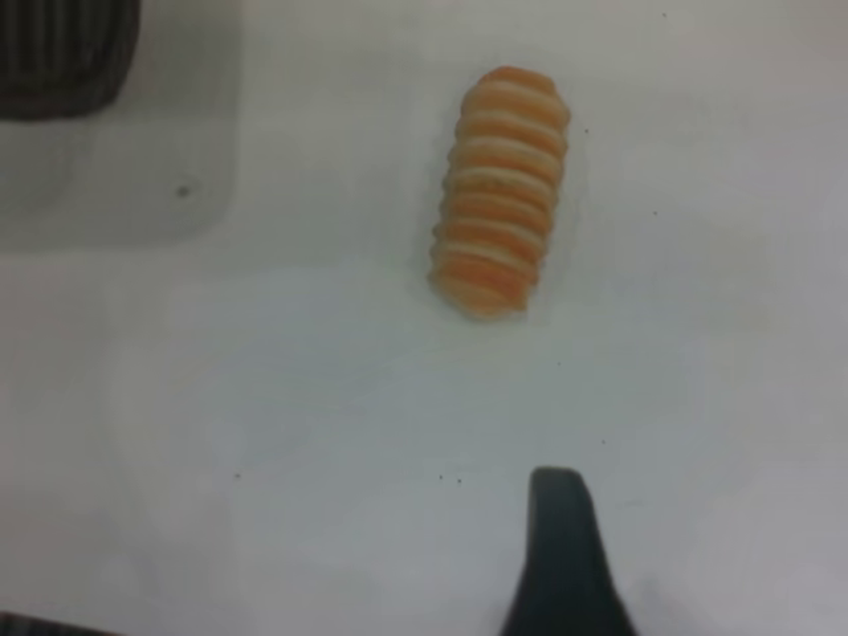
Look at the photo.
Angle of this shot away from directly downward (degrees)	19
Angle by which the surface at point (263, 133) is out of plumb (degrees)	90
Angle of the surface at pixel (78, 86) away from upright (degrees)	15
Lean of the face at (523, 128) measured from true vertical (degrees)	80
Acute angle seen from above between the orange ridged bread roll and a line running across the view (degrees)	79
